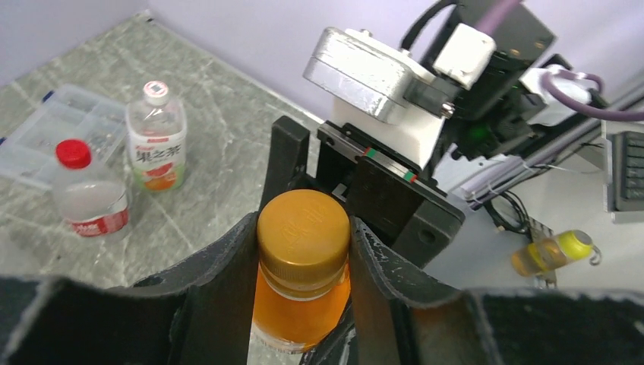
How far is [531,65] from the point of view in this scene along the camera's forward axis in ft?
0.57

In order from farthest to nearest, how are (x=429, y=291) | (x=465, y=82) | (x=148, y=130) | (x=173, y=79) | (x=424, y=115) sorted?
(x=173, y=79)
(x=148, y=130)
(x=424, y=115)
(x=465, y=82)
(x=429, y=291)

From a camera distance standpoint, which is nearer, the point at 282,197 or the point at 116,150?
the point at 282,197

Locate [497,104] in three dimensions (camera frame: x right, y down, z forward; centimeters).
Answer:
(13.1, -5.9, 24.1)

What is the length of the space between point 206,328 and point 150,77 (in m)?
0.79

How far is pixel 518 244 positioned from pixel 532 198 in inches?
10.91

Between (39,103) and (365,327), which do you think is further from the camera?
(39,103)

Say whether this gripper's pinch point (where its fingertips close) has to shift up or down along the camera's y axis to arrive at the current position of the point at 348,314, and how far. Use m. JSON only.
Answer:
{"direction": "down", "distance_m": 0.057}

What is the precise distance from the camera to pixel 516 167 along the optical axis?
774mm

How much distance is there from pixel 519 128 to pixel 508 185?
634 mm

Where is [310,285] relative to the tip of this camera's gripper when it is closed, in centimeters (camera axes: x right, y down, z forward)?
(0.2, 2.4, -1.5)

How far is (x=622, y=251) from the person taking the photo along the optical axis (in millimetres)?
1155

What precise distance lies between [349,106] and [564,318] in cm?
15.7

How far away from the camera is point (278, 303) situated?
6.29 inches

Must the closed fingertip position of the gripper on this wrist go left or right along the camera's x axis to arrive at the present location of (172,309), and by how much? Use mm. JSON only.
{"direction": "left", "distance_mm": 20}

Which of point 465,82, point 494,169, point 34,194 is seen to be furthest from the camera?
point 494,169

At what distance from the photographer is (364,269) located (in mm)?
103

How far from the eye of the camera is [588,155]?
27.44 inches

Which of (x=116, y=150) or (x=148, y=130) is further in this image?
(x=116, y=150)

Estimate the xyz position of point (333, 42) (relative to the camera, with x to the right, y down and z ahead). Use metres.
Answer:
(0.005, -0.057, 0.131)

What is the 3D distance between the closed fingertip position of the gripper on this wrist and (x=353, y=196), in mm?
57

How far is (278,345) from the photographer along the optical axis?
17.9cm

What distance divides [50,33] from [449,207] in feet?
2.67

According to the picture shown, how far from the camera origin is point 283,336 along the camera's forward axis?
16.7 centimetres

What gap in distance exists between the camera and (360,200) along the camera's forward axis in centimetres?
19.7

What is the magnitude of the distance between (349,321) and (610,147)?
0.67 metres

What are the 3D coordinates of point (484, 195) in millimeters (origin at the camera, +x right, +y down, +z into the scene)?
(431, 28, 864)
